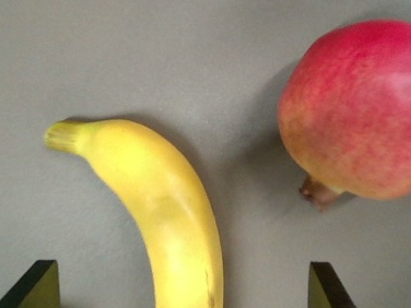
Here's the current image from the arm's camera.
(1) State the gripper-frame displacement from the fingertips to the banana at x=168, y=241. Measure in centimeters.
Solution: 1.0 centimeters to the left, 0.3 centimeters up and 4.0 centimeters forward, relative to the hand.
